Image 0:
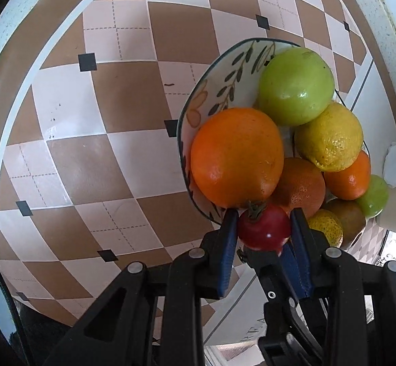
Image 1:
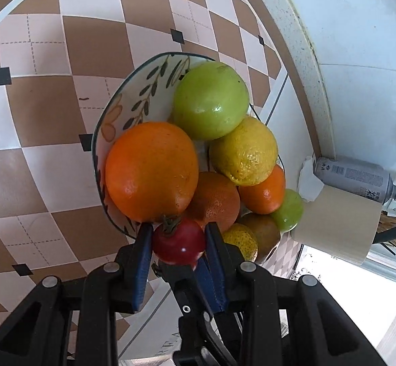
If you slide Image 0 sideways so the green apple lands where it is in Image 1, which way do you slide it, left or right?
Left
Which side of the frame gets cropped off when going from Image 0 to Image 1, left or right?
Left
